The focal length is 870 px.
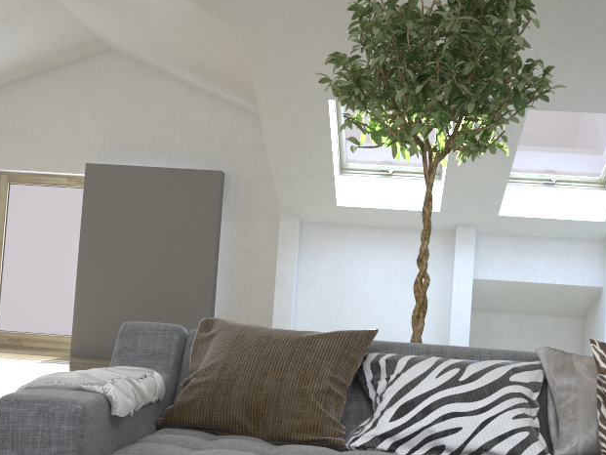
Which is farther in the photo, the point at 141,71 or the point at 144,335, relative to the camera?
the point at 141,71

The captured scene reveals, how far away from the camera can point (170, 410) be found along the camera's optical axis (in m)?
2.40

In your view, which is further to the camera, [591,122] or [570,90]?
[591,122]

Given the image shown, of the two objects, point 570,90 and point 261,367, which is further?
point 570,90

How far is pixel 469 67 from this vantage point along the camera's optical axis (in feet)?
9.27

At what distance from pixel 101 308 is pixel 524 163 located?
500 centimetres

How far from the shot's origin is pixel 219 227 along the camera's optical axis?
10040 millimetres

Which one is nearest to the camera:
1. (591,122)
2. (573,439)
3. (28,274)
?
(573,439)

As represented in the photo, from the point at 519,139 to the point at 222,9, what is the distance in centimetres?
279

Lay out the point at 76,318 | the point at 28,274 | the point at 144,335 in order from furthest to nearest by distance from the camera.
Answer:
the point at 28,274
the point at 76,318
the point at 144,335

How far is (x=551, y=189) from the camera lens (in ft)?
28.5

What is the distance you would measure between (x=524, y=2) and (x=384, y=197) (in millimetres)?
6009

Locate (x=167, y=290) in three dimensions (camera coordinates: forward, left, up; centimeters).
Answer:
(994, 155, -72)

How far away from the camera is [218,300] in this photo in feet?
33.4

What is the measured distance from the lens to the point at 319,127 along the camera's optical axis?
7633 millimetres

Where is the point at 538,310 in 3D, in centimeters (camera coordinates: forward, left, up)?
(966, -265, -94)

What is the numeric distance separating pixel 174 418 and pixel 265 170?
7.98 meters

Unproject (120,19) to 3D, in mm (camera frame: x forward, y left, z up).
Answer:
(8373, 1727, 1969)

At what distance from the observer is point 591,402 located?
231cm

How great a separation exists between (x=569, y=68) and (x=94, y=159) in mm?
6020

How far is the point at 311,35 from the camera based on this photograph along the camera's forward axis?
654cm

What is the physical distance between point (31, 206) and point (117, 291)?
173cm

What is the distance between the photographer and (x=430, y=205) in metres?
3.08
